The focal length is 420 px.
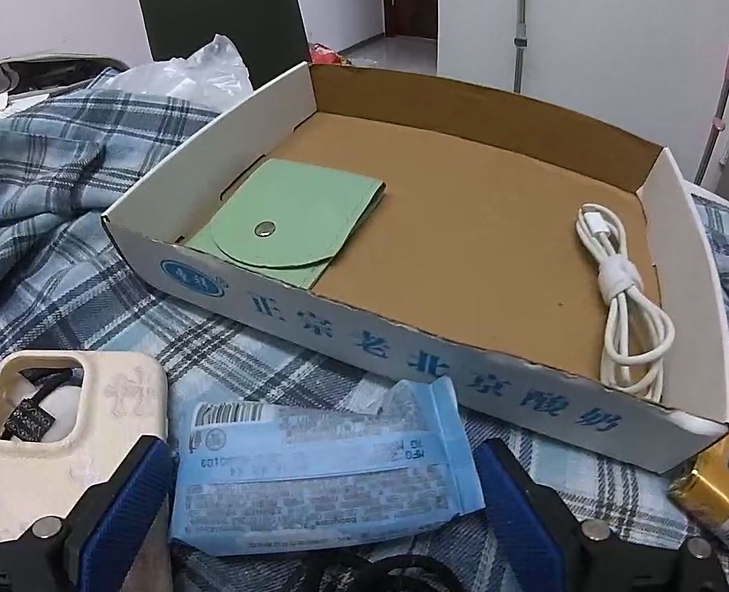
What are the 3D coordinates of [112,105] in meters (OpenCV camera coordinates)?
(-0.159, -0.129, 0.218)

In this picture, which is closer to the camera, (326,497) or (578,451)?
(326,497)

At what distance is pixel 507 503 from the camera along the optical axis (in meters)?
0.085

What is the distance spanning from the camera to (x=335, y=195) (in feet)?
0.654

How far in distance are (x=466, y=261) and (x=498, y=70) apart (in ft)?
3.797

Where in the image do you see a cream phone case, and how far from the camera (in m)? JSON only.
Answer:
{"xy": [60, 451], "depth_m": 0.098}

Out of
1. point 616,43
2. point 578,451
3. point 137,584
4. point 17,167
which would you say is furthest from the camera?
point 616,43

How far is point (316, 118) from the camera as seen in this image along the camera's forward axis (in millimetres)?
271

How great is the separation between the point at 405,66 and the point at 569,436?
316.7 centimetres

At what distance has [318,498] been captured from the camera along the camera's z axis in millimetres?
89

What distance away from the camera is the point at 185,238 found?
190 mm

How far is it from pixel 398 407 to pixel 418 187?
14.0 centimetres

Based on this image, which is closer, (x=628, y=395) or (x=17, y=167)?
(x=628, y=395)

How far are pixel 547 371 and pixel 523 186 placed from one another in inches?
5.84

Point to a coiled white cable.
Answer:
[625, 301]

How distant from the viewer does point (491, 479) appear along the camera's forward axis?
0.308ft

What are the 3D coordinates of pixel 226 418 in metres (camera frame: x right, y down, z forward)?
(-0.035, 0.031, 0.099)

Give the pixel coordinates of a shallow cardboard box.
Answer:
[687,253]

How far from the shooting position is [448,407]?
109 mm

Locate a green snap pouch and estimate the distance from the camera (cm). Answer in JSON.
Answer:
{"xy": [285, 220], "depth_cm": 19.0}

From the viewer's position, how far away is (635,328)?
144 millimetres

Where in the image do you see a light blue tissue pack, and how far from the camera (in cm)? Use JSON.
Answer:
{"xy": [319, 472], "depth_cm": 9.1}
